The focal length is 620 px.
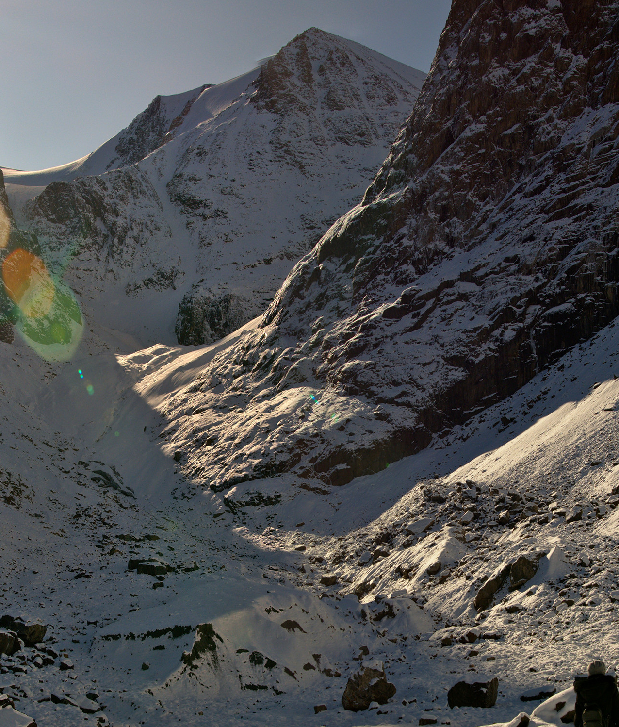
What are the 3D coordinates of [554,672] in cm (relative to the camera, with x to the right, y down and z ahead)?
(603, 762, 1495)

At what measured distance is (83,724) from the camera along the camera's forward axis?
13.9 m

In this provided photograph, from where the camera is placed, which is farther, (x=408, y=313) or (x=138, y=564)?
(x=408, y=313)

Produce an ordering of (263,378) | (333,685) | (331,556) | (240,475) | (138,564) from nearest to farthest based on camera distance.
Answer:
(333,685) → (138,564) → (331,556) → (240,475) → (263,378)

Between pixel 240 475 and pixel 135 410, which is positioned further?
pixel 135 410

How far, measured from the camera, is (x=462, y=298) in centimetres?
4401

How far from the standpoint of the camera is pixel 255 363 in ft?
183

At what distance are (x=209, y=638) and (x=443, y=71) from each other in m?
54.8

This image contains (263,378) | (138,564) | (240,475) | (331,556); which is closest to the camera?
(138,564)

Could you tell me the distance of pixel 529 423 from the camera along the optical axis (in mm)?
33872

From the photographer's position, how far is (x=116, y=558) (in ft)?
88.8

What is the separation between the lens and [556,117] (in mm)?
47158

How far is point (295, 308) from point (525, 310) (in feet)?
74.7

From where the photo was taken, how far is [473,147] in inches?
1997

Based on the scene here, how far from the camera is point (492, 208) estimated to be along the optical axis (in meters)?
47.5

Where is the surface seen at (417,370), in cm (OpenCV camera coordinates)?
(728, 54, 4248)

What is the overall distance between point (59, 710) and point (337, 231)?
4972cm

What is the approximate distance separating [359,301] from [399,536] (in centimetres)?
2616

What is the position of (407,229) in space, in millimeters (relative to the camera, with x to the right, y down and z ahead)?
(7940, -10779, 52624)

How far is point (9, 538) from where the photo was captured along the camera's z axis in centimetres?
2673

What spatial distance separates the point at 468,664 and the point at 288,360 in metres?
36.4

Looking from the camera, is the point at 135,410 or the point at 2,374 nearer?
the point at 2,374

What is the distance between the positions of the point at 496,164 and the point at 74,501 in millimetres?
38447
